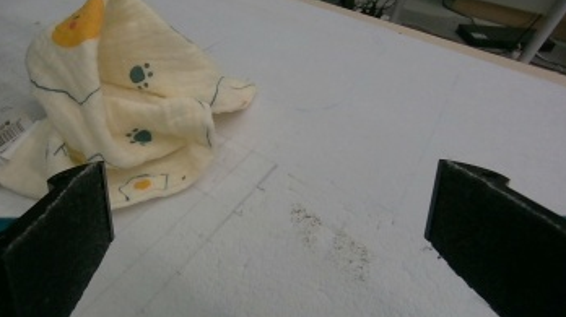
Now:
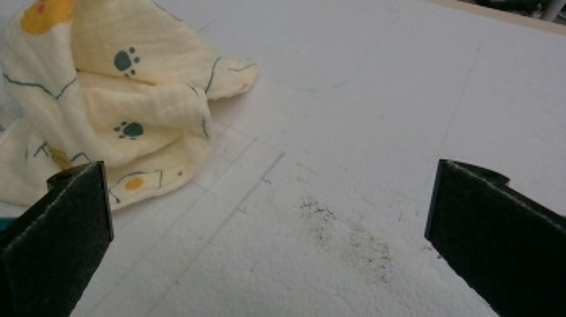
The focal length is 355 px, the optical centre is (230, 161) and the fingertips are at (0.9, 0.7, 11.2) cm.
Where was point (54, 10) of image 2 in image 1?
[85, 27]
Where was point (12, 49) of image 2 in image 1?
[41, 59]
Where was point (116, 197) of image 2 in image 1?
[125, 195]
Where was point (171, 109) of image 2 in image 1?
[180, 120]
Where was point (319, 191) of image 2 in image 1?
[307, 199]
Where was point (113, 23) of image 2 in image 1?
[131, 41]
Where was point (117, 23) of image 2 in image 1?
[136, 41]
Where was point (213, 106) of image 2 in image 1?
[216, 119]
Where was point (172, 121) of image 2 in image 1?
[180, 131]
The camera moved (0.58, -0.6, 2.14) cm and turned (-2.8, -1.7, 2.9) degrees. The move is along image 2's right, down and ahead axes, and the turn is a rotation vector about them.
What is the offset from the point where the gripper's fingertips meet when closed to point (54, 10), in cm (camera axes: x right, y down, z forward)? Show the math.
Same point in image 1: (85, 27)
Lens distortion: small
With the camera's turn undone = (85, 27) rotated by (2.8, 1.7, -2.9) degrees = (87, 16)
Parallax in x = 87 - 54 = 33 px
Pixels from centre = 87 - 230 = -143 px
Depth = (focal length · move right - pixels from centre · move ahead) / parallax = (355 · 0.58 - (-143) · 2.14) / 33 = (205.9 - (-306.02)) / 33 = 511.92 / 33 = 15.5 cm
Right of the camera ≈ -7.8 cm
Down from the camera ≈ -6.7 cm
From the fingertips = (right, down, depth) - fingertips = (-7.8, -6.7, 15.5) - (0.9, 0.7, 11.2) = (-8.7, -7.4, 4.3) cm
Is that point where the fingertips would close? no
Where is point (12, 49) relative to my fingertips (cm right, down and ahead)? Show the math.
Same point in image 1: (41, 59)
Lens distortion: small
With the camera's turn undone = (41, 59) rotated by (2.8, 1.7, -2.9) degrees = (46, 51)
Parallax in x = 46 - 12 = 34 px
Pixels from centre = 46 - 230 = -184 px
Depth = (focal length · move right - pixels from centre · move ahead) / parallax = (355 · 0.58 - (-184) · 2.14) / 34 = (205.9 - (-393.76)) / 34 = 599.66 / 34 = 17.6 cm
Right of the camera = (x - centre x) · depth / focal length = (12 - 230) · 17.6 / 355 = -10.8 cm
Down from the camera = (y - centre y) · depth / focal length = (49 - 161) · 17.6 / 355 = -5.6 cm
From the fingertips = (right, down, depth) - fingertips = (-10.8, -5.6, 17.6) - (0.9, 0.7, 11.2) = (-11.7, -6.3, 6.4) cm
Is that point where the fingertips would close? no
